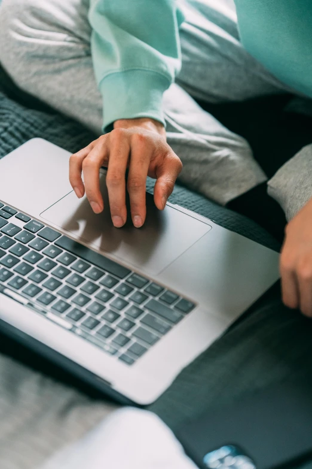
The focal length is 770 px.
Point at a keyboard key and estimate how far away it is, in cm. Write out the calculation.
Location: (92, 257)
Endpoints: (57, 239), (128, 274)
Size in the image = sqrt((128 - 57)**2 + (274 - 239)**2) = 79 px
Physical size ~ 8.6 cm
Depth = focal length * physical size / size in the image = 770 * 8.6 / 79 = 83.8 cm
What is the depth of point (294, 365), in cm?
75.2
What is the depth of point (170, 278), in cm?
82.1
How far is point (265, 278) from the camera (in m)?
0.824
